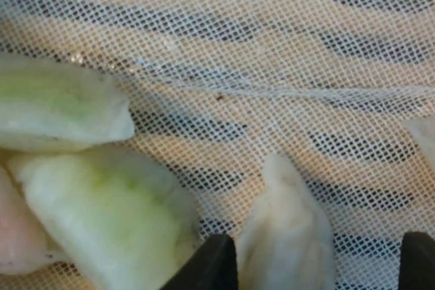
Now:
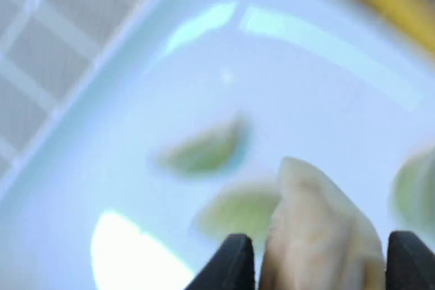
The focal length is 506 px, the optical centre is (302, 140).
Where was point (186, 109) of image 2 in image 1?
out of view
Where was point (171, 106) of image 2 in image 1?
out of view
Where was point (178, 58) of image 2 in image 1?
out of view
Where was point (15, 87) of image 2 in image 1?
out of view
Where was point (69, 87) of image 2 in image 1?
out of view
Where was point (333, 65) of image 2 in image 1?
out of view
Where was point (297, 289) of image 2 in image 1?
moved
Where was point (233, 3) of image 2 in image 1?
out of view
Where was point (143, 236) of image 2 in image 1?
out of view
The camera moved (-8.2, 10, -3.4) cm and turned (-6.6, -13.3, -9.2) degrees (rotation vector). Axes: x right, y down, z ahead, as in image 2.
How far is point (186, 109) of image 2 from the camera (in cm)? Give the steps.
Match in image 1: out of view, so can't triangulate
Estimated depth ≈ 25.3 cm
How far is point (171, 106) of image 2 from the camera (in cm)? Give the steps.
Match in image 1: out of view, so can't triangulate
Estimated depth ≈ 25.5 cm
